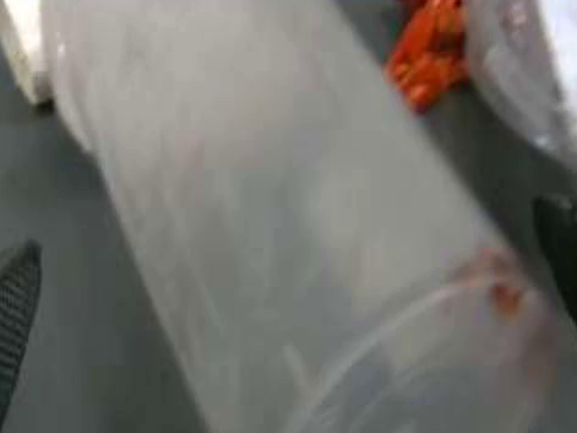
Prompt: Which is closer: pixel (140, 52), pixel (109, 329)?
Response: Pixel (140, 52).

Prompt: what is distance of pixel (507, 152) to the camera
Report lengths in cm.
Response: 23.3 centimeters.

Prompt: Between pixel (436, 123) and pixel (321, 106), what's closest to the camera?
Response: Pixel (321, 106).

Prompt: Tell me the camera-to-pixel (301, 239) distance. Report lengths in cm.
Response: 9.3 centimeters.

